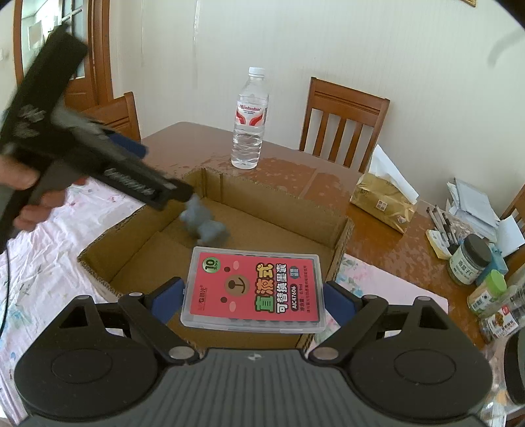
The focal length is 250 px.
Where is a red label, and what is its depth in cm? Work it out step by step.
Pixel: (254, 289)
Endpoints: (194, 283), (315, 291)
Size in pixels = sqrt((315 - 194)**2 + (291 - 283)**2) = 121 px
Real size ~ 7.0 cm
Depth = focal length * real size / size in pixels = 250 * 7.0 / 121 = 14.5 cm
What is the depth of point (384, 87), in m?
0.879
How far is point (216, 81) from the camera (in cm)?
123.2
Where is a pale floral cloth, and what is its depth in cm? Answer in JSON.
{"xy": [49, 250], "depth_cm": 30.1}
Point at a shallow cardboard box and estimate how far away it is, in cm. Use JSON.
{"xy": [327, 217], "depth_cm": 33.4}
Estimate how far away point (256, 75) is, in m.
0.401
